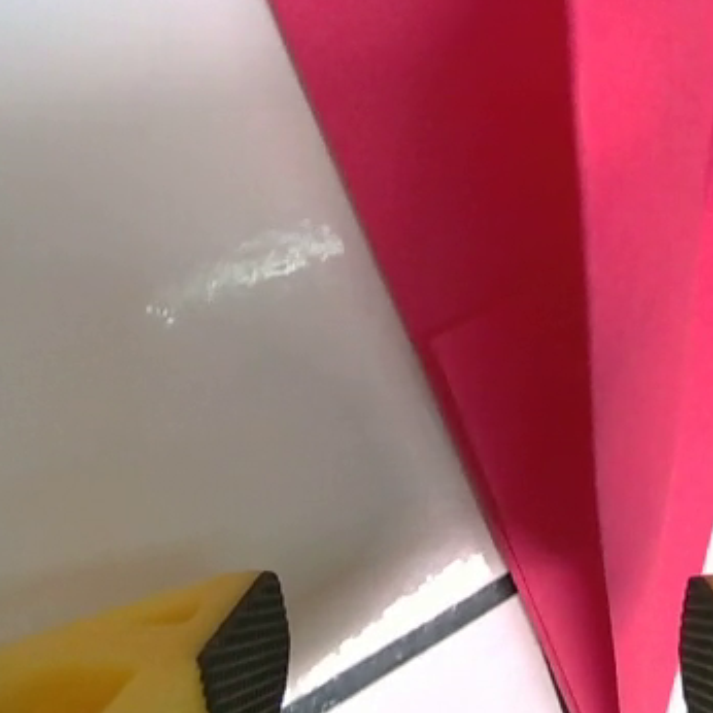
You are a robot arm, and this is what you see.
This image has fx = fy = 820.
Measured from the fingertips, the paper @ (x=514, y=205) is 5.1 cm away.
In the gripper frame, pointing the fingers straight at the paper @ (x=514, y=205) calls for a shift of 0.4 cm to the right and 3.7 cm up.
